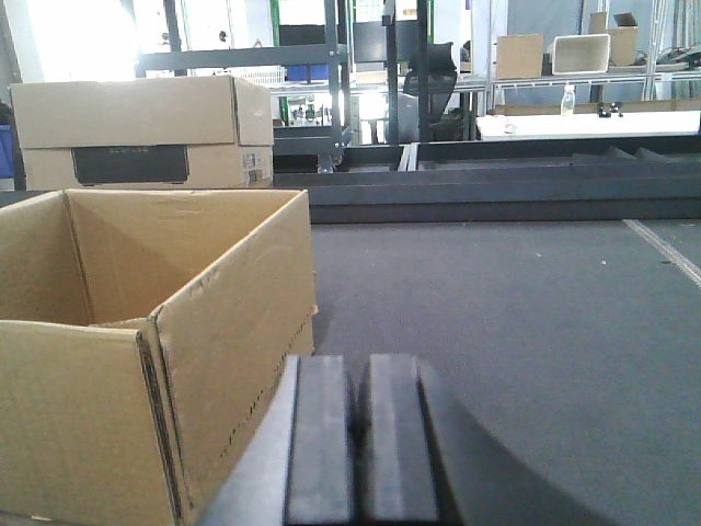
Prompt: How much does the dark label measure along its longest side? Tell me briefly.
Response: Somewhere around 250 mm.

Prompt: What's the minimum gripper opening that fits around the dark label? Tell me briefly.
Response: About 79 mm, judging by the image.

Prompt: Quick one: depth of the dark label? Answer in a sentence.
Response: It's 1121 mm away.

